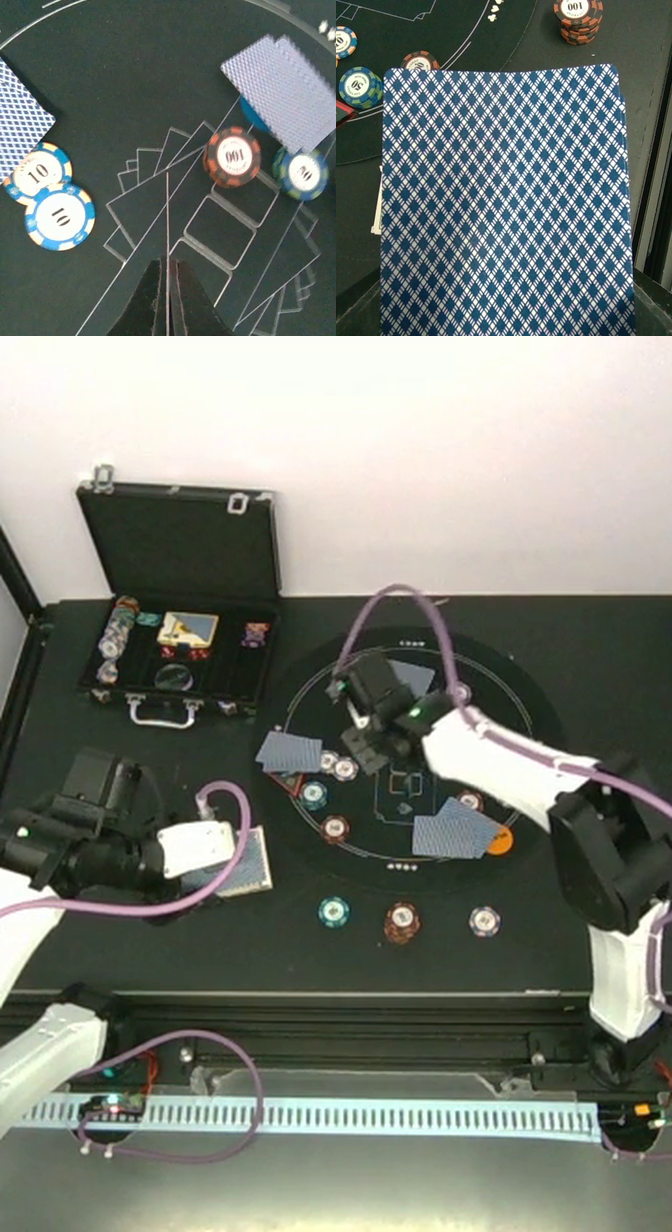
Let me know the depth of the single card located at [168, 217]. Roughly is fine. around 20 centimetres
What's nearer the camera in this picture, the spot at [76, 255] or the spot at [274, 121]? the spot at [76, 255]
What's the distance to the spot at [22, 17] from the camera position? Roughly is fine. around 20 centimetres
How far is it from the spot at [45, 10] over to the single card located at [168, 217]? Roughly is fine. around 17 centimetres
How far back from the lens is the spot at [48, 174]? Roughly is fine. around 18 centimetres
Could you estimate how far the spot at [149, 251] is from the camera? Roughly is fine. around 19 centimetres
